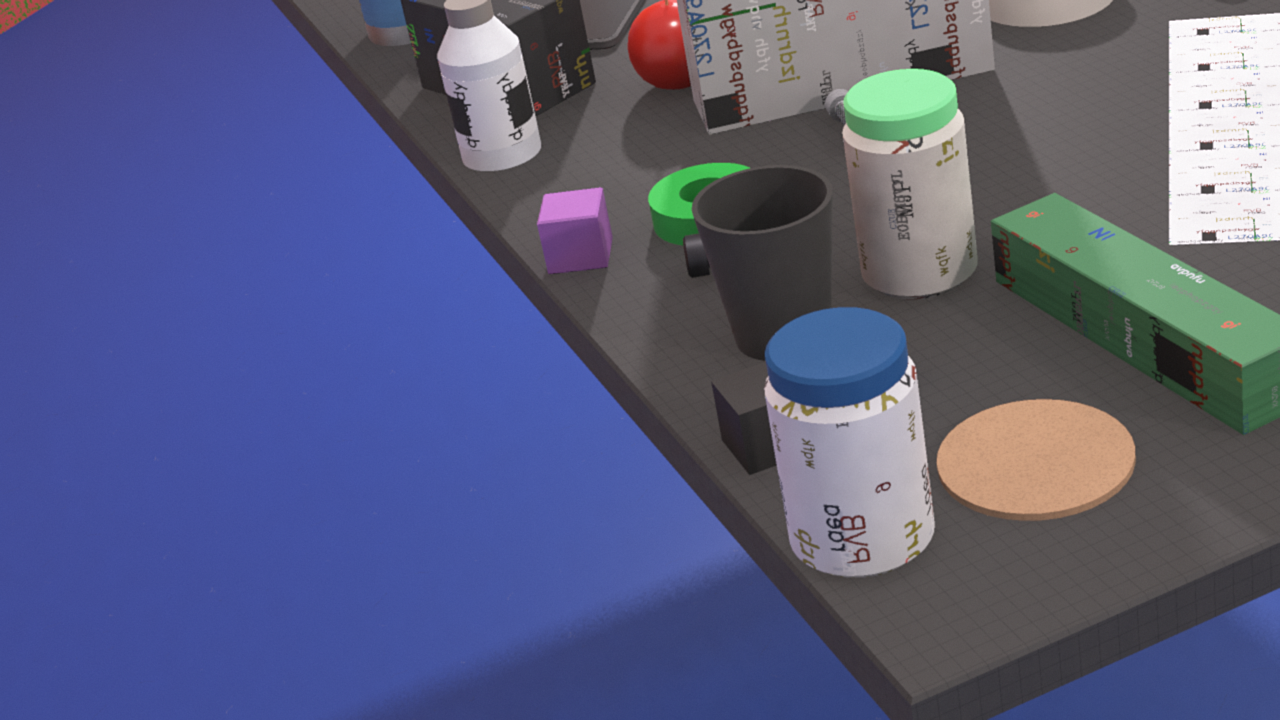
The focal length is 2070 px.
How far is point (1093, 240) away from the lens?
3.541ft

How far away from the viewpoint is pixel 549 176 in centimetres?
134.4

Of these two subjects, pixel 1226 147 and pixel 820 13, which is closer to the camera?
pixel 1226 147

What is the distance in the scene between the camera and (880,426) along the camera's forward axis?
894 millimetres

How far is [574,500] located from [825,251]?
3.799 ft

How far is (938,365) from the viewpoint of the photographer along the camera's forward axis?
1.078 m

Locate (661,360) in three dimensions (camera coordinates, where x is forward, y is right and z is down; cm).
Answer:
(112.9, 1.2, 0.0)

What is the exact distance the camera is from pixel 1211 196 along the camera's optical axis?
3.858 feet

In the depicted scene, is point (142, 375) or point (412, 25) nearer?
point (412, 25)

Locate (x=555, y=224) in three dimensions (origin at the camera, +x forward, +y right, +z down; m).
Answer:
(1.213, -0.050, -0.080)

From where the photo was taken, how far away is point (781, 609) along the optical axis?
1.996 m

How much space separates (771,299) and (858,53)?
31.8 cm

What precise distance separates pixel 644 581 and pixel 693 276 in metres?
0.918

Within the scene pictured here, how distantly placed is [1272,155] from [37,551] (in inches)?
61.03

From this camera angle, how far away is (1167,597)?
0.902m

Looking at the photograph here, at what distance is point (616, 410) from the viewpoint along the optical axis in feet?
7.690

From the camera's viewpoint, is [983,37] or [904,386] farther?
[983,37]
